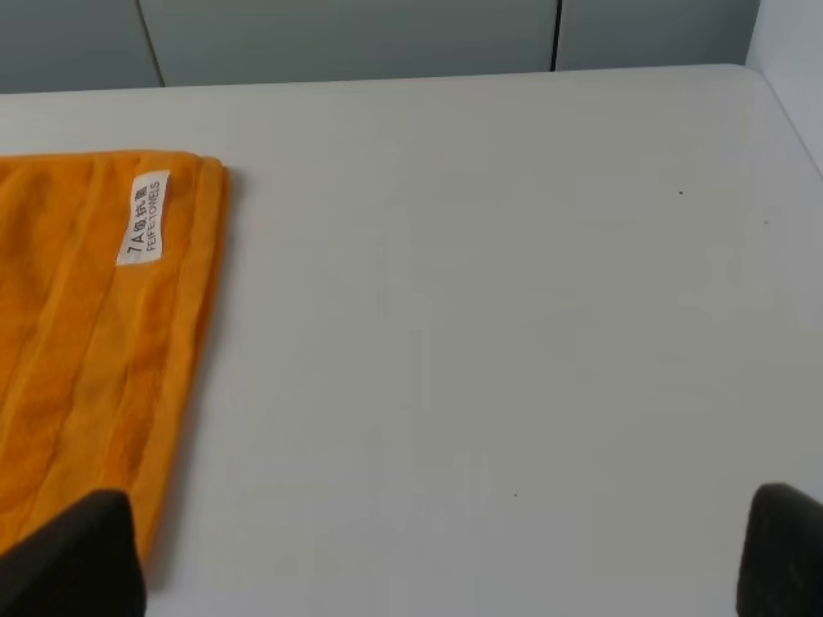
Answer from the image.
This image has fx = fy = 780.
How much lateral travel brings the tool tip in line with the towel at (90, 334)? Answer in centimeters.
17.8 centimeters left, more or less.
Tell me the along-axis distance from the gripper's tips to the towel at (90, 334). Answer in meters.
Looks like 0.317 meters.
